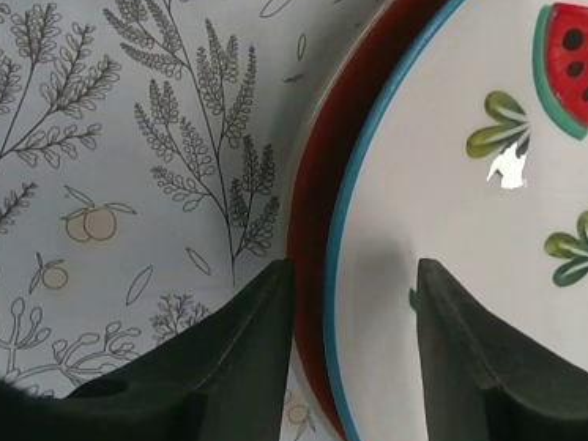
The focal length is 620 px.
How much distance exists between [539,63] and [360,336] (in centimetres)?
8.0

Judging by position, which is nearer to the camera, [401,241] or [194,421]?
[194,421]

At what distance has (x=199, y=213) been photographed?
18.5 cm

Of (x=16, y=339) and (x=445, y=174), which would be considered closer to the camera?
(x=445, y=174)

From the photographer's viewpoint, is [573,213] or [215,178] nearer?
[573,213]

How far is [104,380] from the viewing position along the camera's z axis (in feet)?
0.268

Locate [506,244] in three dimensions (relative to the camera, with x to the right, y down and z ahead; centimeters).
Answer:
(5.6, 0.6, 15.9)

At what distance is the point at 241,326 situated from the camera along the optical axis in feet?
0.332

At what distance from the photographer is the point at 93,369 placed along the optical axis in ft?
0.640

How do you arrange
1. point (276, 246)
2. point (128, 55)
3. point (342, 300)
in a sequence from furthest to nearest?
point (276, 246), point (128, 55), point (342, 300)

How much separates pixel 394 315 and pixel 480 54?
2.65 inches

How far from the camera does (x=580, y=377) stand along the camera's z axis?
7.7 cm

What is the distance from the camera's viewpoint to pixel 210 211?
7.31 inches

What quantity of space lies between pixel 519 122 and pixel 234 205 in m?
0.085

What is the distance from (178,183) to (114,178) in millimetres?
17

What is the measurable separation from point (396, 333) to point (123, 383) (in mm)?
92

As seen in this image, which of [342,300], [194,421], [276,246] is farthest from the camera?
[276,246]

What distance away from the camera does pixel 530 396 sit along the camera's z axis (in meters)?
0.068

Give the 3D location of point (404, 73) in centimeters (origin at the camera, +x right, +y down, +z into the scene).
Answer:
(2.4, -3.2, 13.3)

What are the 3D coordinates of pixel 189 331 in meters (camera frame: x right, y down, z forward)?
(-0.016, 0.017, 0.101)

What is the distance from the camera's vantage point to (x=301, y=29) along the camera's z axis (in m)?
0.173

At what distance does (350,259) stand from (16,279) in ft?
0.324

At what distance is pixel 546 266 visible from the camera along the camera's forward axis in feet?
0.537
